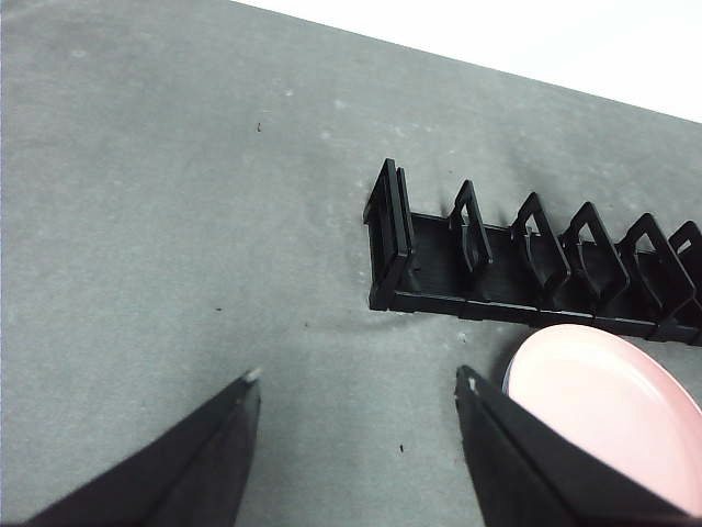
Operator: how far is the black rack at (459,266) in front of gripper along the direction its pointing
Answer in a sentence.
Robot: Ignoring sideways offset, the black rack at (459,266) is ahead of the fingertips along the gripper's pointing direction by 35.7 cm.
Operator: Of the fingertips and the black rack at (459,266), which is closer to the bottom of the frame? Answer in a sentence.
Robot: The fingertips are nearer the bottom of the frame than the black rack at (459,266).
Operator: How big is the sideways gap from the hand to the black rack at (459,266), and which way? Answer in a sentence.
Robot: Measured sideways from the fingers, the position of the black rack at (459,266) is 9.8 cm to the right.
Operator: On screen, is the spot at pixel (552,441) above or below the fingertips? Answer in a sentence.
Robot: The spot at pixel (552,441) appears below the fingertips in the image.
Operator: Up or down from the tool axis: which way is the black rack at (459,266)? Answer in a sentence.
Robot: In the tool frame, pointing straight at the black rack at (459,266) requires the gripper to move down.
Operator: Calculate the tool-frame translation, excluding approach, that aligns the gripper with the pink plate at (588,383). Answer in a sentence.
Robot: To center the pink plate at (588,383) on the tool axis, the gripper moves 20.6 cm to the right and 18.8 cm down.
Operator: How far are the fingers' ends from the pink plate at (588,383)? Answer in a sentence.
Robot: The straight-line distance between the gripper tips and the pink plate at (588,383) is 39.6 cm.
